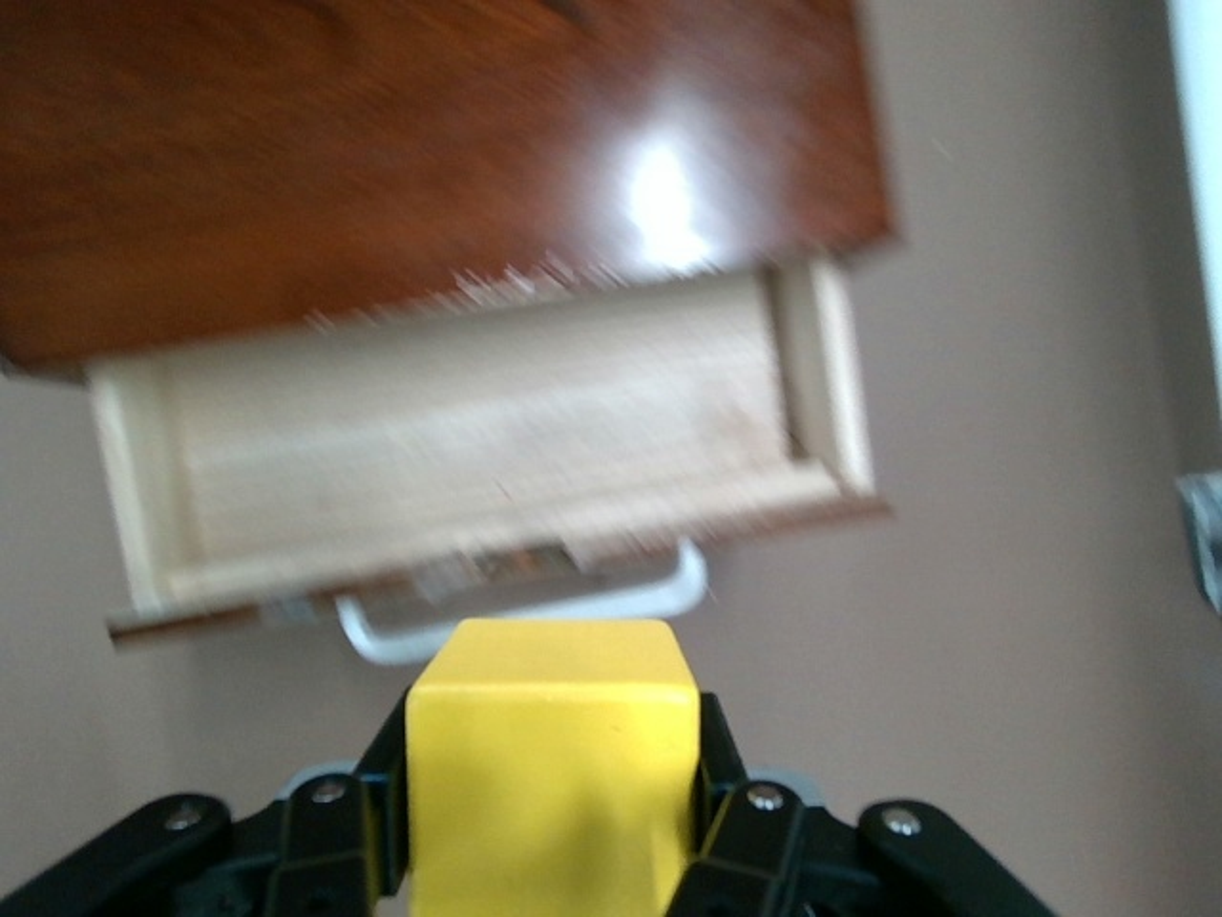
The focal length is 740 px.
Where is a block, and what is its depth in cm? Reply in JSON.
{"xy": [554, 730], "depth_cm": 13.0}
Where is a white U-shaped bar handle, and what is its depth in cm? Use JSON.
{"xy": [676, 593], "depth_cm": 35.4}
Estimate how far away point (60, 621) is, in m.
0.460
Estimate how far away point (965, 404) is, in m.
0.530
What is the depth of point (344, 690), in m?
0.481
